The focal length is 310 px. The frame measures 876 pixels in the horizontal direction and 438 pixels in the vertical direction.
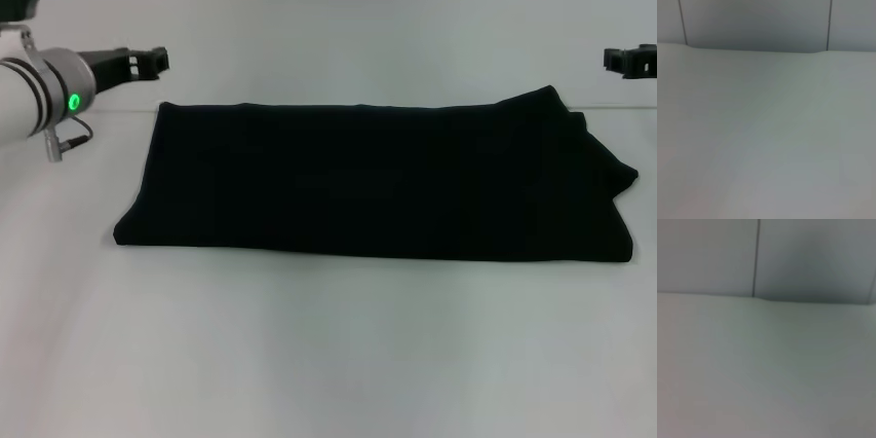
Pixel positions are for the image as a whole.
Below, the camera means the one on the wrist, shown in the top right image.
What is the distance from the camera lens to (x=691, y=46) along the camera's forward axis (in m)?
0.89

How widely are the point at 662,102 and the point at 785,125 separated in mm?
259

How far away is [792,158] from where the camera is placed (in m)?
0.46

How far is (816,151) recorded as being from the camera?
474mm

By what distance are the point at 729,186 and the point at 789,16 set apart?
520mm

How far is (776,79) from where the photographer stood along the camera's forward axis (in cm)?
70.0

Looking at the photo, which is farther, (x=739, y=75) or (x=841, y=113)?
(x=739, y=75)

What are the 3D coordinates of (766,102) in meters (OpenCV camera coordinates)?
(0.001, -0.013, 0.608)

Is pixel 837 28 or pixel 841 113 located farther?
pixel 837 28

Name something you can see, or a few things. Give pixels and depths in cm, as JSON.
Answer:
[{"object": "seamed white panel wall", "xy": [756, 16], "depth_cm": 80.8}]

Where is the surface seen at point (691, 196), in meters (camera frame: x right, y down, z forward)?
(-0.097, 0.114, 0.406)

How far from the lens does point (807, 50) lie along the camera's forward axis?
834mm

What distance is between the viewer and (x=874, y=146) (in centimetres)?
47.8

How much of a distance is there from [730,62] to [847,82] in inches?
12.02

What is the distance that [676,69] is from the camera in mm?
762

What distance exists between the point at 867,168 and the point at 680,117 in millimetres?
340

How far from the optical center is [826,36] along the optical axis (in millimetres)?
806
